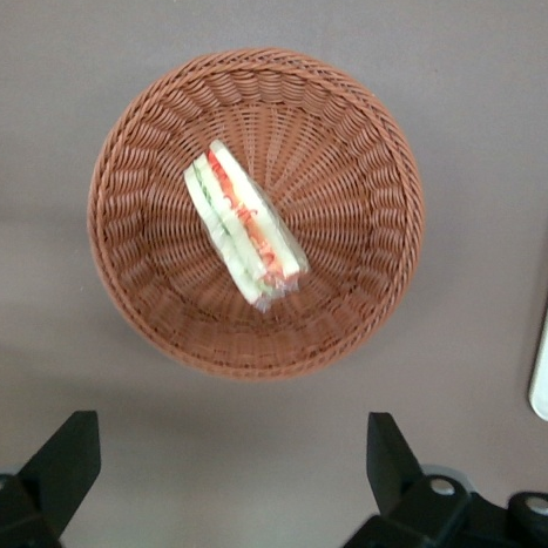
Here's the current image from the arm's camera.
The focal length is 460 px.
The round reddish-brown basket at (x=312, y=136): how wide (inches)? 11.3 in
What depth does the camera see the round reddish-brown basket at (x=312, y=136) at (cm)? 41.2 cm
